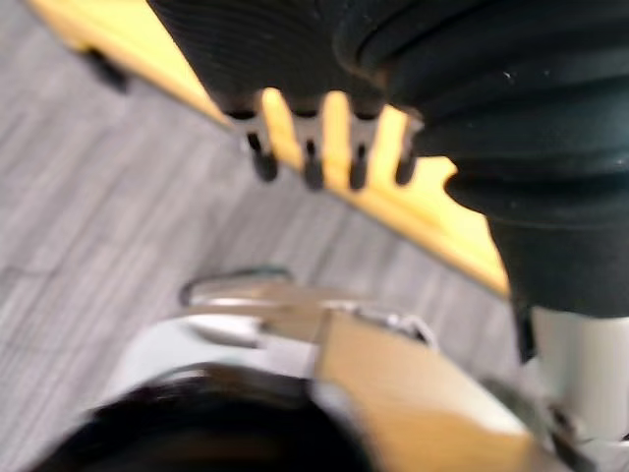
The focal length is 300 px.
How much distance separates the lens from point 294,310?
0.617 feet

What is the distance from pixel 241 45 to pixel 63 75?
2.156ft

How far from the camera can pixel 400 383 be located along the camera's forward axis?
14.7cm

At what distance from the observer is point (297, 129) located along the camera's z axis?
0.121 metres

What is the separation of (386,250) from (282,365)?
0.452 meters

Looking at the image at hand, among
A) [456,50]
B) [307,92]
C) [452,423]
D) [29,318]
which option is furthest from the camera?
[29,318]

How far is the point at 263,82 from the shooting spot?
0.089 metres

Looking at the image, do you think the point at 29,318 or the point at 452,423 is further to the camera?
the point at 29,318

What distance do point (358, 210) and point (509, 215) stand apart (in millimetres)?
511

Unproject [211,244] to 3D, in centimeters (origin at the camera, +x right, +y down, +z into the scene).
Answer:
(-19.6, -0.1, 52.4)

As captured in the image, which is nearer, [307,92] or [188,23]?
[188,23]

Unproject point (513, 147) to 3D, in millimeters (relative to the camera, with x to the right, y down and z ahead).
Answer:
(35, -18, 55)

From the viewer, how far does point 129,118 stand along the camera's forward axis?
20.47 inches

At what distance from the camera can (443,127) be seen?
6.4 cm

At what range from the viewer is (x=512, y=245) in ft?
0.260

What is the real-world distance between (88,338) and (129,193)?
0.797 feet

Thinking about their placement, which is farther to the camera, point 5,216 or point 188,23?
point 5,216

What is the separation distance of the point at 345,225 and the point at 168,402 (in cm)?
45.3

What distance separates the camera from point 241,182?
0.542m

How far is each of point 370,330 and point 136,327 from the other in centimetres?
46.6

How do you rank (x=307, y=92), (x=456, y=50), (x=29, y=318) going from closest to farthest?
1. (x=456, y=50)
2. (x=307, y=92)
3. (x=29, y=318)

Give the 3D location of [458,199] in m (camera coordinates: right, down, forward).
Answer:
(0.036, -0.012, 0.080)

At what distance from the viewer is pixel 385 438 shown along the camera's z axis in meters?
0.128
